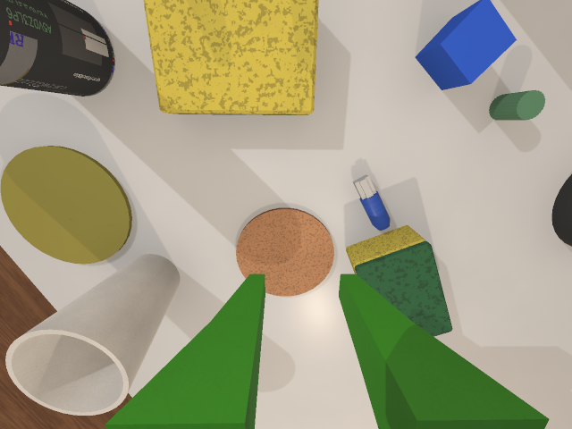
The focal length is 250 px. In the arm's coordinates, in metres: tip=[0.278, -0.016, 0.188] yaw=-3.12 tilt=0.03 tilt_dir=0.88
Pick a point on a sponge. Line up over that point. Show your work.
Sponge: pixel (404, 276)
Spot straight below the gripper: (295, 210)
Error right in the picture: about 0.080 m
Error up in the picture: about -0.040 m
Picture right, in the arm's axes = (cos(yaw), sin(yaw)) = (cos(-3.12), sin(-3.12)) = (-1.000, -0.022)
Picture up, in the arm's axes = (-sin(yaw), cos(yaw)) = (0.022, -1.000)
Move = error right * picture right + error up * picture up = 0.080 * (-1.000, -0.022) + (-0.040) * (0.022, -1.000) = (-0.081, 0.038) m
Target = tip + move = (0.278, -0.016) + (-0.081, 0.038) = (0.197, 0.022) m
Length of the move = sqrt((-0.081)^2 + 0.038^2) = 0.089 m
Lined up already (within 0.02 m)? 0.089 >= 0.02, so no
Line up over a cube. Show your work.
Cube: pixel (466, 46)
Spot straight below the gripper: (295, 210)
Error right in the picture: about 0.093 m
Error up in the picture: about 0.109 m
Picture right, in the arm's axes = (cos(yaw), sin(yaw)) = (cos(-3.12), sin(-3.12)) = (-1.000, -0.022)
Picture up, in the arm's axes = (-sin(yaw), cos(yaw)) = (0.022, -1.000)
Move = error right * picture right + error up * picture up = 0.093 * (-1.000, -0.022) + 0.109 * (0.022, -1.000) = (-0.091, -0.111) m
Target = tip + move = (0.278, -0.016) + (-0.091, -0.111) = (0.187, -0.127) m
Length of the move = sqrt((-0.091)^2 + (-0.111)^2) = 0.144 m
Lined up already (within 0.02 m)? 0.144 >= 0.02, so no
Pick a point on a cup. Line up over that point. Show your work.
Cup: pixel (104, 323)
Spot straight below the gripper: (295, 210)
Error right in the picture: about -0.109 m
Error up in the picture: about -0.041 m
Picture right, in the arm's axes = (cos(yaw), sin(yaw)) = (cos(-3.12), sin(-3.12)) = (-1.000, -0.022)
Picture up, in the arm's axes = (-sin(yaw), cos(yaw)) = (0.022, -1.000)
Move = error right * picture right + error up * picture up = -0.109 * (-1.000, -0.022) + (-0.041) * (0.022, -1.000) = (0.108, 0.043) m
Target = tip + move = (0.278, -0.016) + (0.108, 0.043) = (0.386, 0.027) m
Length of the move = sqrt(0.108^2 + 0.043^2) = 0.116 m
Lined up already (within 0.02 m)? 0.116 >= 0.02, so no
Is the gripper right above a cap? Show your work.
Cap: pixel (517, 105)
Spot straight below the gripper: (295, 210)
Error right in the picture: about 0.139 m
Error up in the picture: about 0.078 m
Picture right, in the arm's axes = (cos(yaw), sin(yaw)) = (cos(-3.12), sin(-3.12)) = (-1.000, -0.022)
Picture up, in the arm's axes = (-sin(yaw), cos(yaw)) = (0.022, -1.000)
Move = error right * picture right + error up * picture up = 0.139 * (-1.000, -0.022) + 0.078 * (0.022, -1.000) = (-0.137, -0.081) m
Target = tip + move = (0.278, -0.016) + (-0.137, -0.081) = (0.141, -0.097) m
Length of the move = sqrt((-0.137)^2 + (-0.081)^2) = 0.159 m
Lined up (within 0.02 m)? 0.159 >= 0.02, so no
